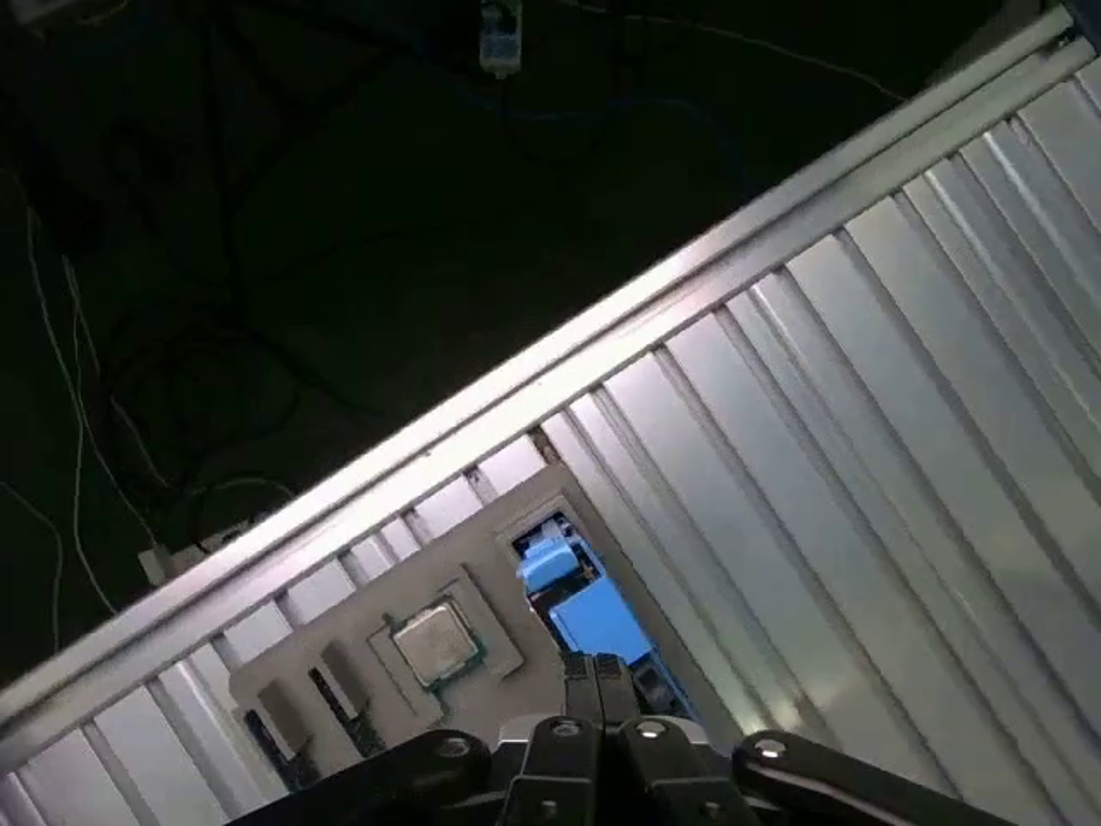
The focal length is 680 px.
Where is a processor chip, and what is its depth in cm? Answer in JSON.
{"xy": [437, 646], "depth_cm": 33.5}
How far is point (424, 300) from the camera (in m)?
1.193
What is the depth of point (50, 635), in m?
1.174
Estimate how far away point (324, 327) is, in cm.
118.7
